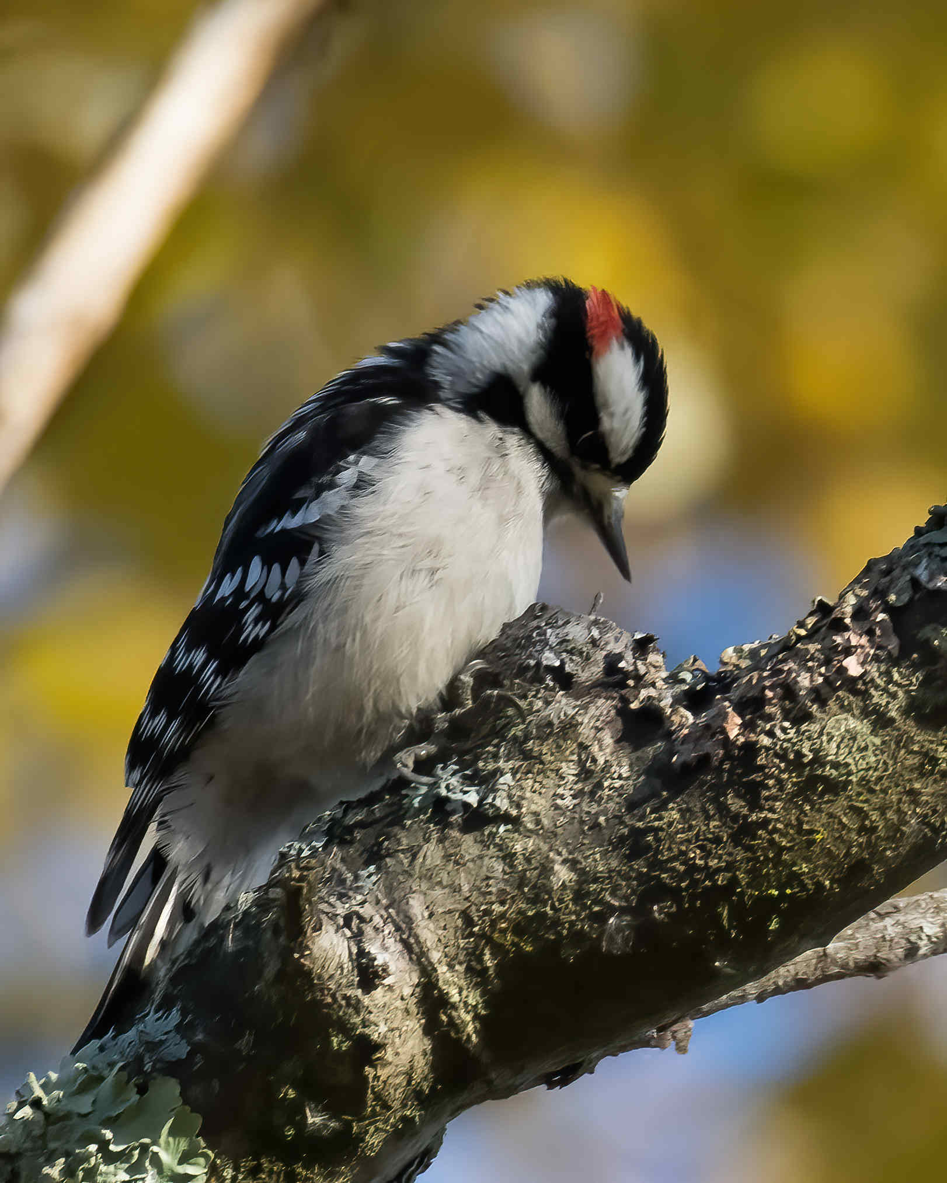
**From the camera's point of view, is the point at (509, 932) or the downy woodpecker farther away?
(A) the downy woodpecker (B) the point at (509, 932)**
A

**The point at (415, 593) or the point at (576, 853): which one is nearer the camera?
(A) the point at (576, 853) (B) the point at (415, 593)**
A

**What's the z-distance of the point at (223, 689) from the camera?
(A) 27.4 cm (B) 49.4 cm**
A

